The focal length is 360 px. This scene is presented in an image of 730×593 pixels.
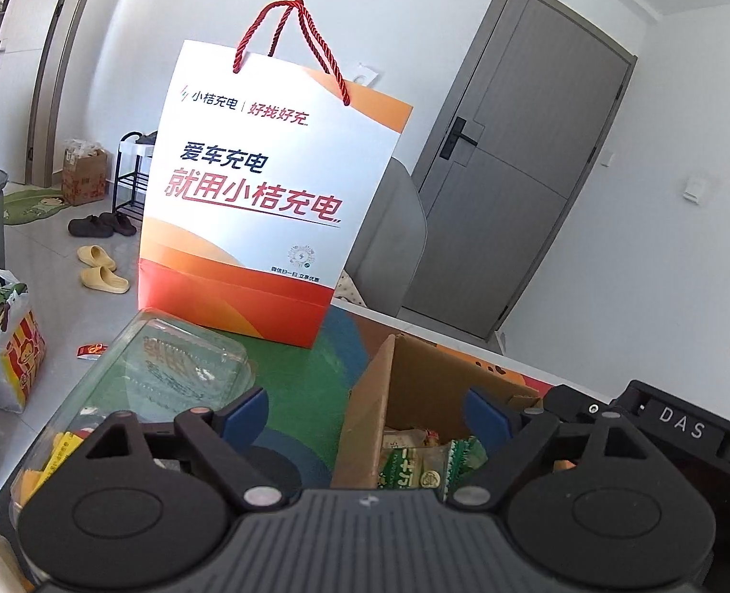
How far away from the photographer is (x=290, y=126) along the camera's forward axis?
0.248m

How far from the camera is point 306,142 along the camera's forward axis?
25.7 centimetres

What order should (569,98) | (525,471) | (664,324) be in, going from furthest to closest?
(569,98) → (664,324) → (525,471)

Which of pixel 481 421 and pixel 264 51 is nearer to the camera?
pixel 481 421

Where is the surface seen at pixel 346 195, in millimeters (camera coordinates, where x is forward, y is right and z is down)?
(286, -15, -83)

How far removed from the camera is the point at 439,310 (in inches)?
80.30

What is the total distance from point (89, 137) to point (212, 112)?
93.01 inches

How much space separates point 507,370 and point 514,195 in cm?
146.7

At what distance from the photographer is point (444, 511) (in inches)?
2.13

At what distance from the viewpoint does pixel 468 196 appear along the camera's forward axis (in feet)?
5.623

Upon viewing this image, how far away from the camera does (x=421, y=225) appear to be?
33.54 inches

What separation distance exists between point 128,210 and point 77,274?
66.2cm

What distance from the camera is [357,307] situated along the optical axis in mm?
482

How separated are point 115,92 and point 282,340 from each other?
2239 millimetres

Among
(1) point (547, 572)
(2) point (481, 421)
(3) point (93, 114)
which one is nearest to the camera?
(1) point (547, 572)

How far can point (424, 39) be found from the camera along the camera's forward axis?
4.458ft

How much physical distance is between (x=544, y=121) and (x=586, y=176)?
0.375 metres

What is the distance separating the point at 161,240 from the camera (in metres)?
0.278

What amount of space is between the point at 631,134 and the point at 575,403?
1818 mm

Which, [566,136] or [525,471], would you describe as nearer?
[525,471]

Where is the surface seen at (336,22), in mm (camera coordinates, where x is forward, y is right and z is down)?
(1339, -137, -1322)

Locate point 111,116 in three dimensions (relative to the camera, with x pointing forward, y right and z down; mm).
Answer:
(1568, -1561, -1124)
